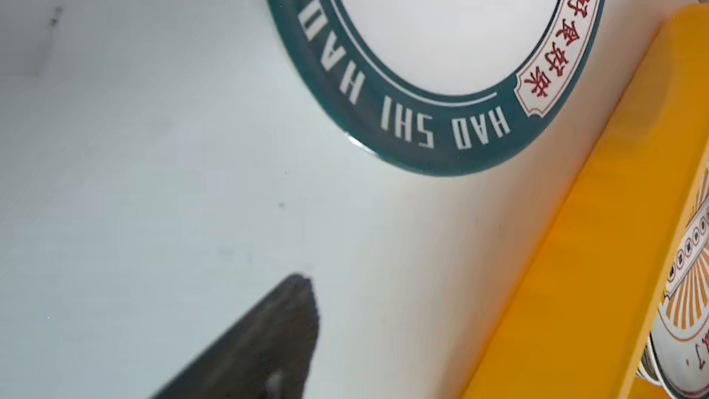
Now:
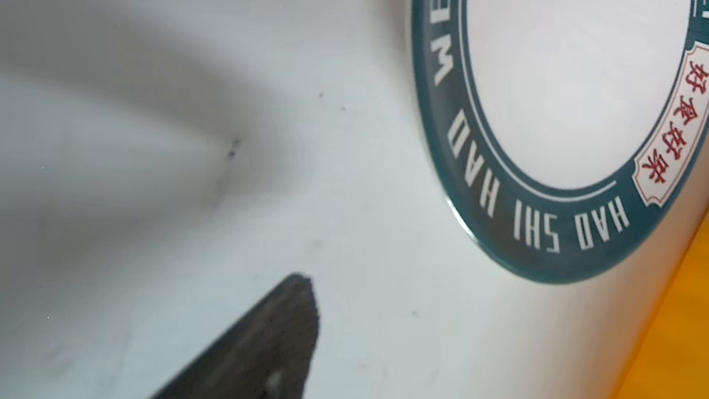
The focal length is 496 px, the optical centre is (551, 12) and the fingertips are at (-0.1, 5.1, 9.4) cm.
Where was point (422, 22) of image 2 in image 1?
out of view
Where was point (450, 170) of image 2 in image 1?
[303, 54]
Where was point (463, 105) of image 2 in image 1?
out of view
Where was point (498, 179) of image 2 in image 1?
[363, 73]
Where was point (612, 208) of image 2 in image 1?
[492, 116]
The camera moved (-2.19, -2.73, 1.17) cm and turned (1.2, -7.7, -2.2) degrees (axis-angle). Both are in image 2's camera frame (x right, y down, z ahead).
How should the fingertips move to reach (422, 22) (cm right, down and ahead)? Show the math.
Match in image 1: out of view, so can't triangulate
Depth ≈ 11.5 cm
Right of the camera = (x − centre x) × depth / focal length = (422 − 551) × 11.5 / 496 = -3.0 cm
Down from the camera = (y − centre y) × depth / focal length = (22 − 12) × 11.5 / 496 = 0.2 cm
From the fingertips = (right, down, depth) − fingertips = (-3.0, 0.2, 11.5) − (-0.1, 5.1, 9.4) = (-2.9, -4.9, 2.1) cm
Between the fingers? no
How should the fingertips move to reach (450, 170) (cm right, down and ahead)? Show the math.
Match in image 1: (303, 54)
Lens distortion: small
Corrected for the turn = (303, 54) rotated by (-1.2, 7.7, 2.2) degrees = (380, 54)
Shift in y = 54 − 170 = -116 px
Pixels from centre = 54 − 12 = 42 px
Depth = (focal length × move down − pixels from centre × move ahead) / shift = (496 × (-2.73) − 42 × 1.17) / (-116) = (-1354.08 − 49.14) / (-116) = -1403.22 / (-116) = 12.1 cm
Right of the camera ≈ -2.5 cm
Down from the camera ≈ 3.6 cm
From the fingertips = (right, down, depth) − fingertips = (-2.5, 3.6, 12.1) − (-0.1, 5.1, 9.4) = (-2.4, -1.5, 2.7) cm
Between the fingers? no
